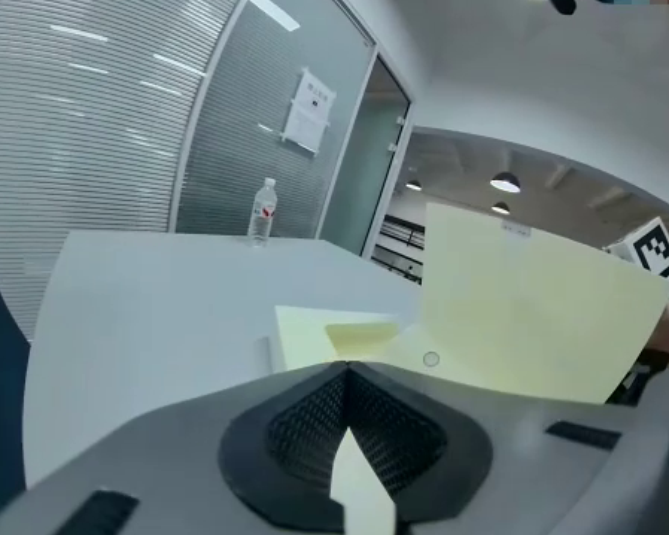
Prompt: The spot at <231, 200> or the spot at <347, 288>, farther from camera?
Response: the spot at <231, 200>

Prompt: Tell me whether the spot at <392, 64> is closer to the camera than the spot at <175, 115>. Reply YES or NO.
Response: NO

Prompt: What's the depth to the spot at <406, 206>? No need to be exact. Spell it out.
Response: four hundred seventy-seven centimetres

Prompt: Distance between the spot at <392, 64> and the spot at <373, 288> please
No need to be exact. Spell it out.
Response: two hundred nine centimetres

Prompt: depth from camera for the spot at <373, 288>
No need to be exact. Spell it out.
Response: sixty-seven centimetres

